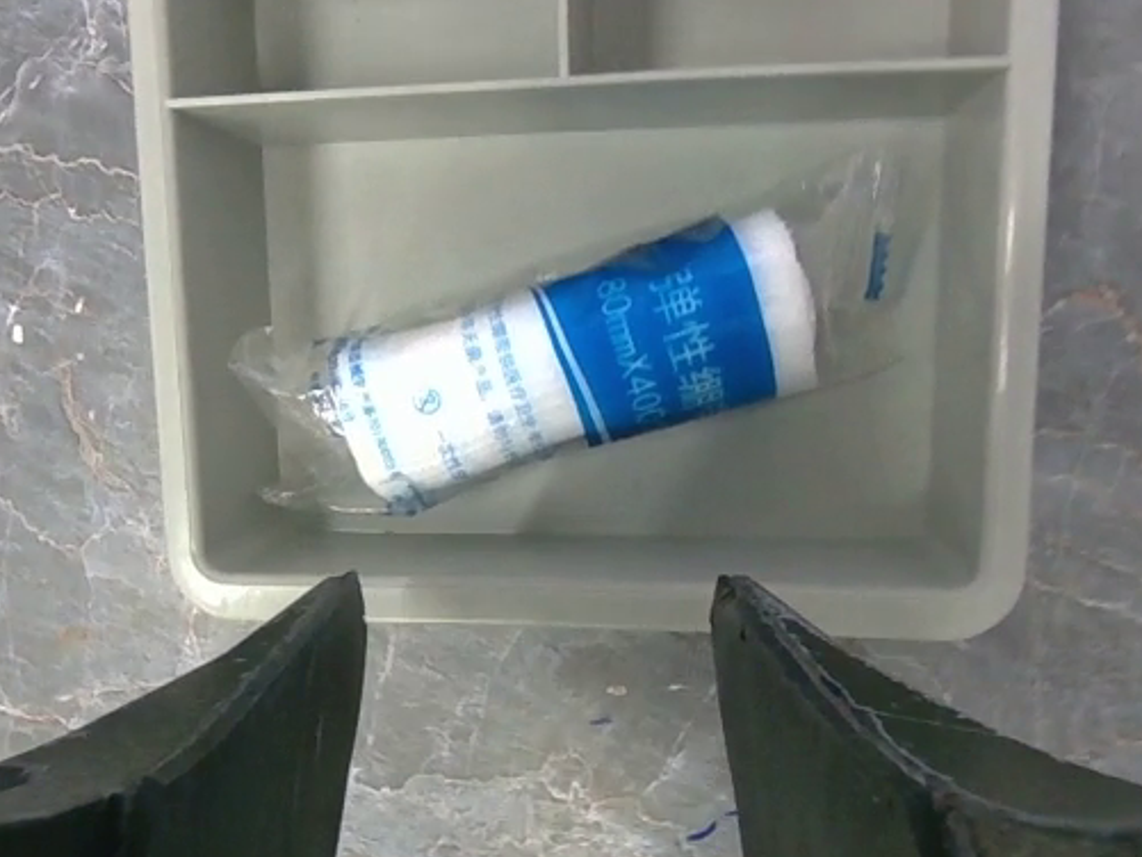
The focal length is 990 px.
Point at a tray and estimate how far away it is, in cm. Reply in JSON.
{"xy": [420, 133], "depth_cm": 18.6}
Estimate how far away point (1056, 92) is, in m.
0.174
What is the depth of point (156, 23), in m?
0.160
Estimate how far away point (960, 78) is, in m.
0.148
